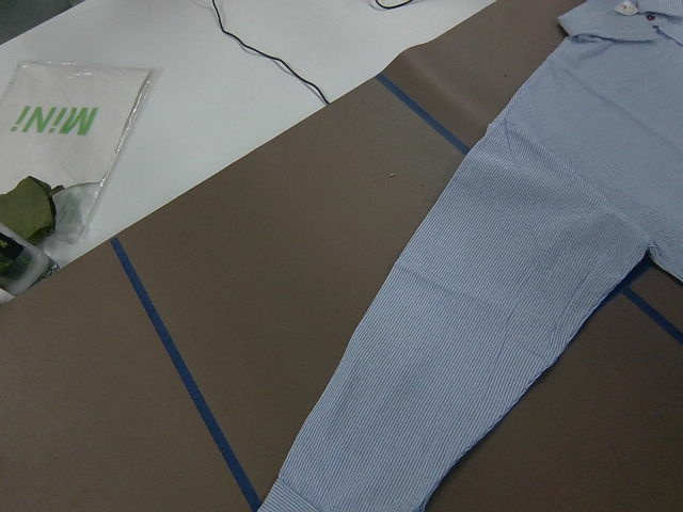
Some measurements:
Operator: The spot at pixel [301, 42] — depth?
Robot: I'd say 88.0 centimeters.
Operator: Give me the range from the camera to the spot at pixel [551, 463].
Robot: Close to 42.4 centimeters.
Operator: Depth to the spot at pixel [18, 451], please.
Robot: The camera is 48.8 centimeters from the spot at pixel [18, 451].
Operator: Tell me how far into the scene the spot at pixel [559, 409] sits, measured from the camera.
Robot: I'd estimate 44.4 centimeters.
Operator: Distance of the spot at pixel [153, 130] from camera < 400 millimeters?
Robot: Nope
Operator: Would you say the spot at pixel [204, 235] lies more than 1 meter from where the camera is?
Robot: Nope
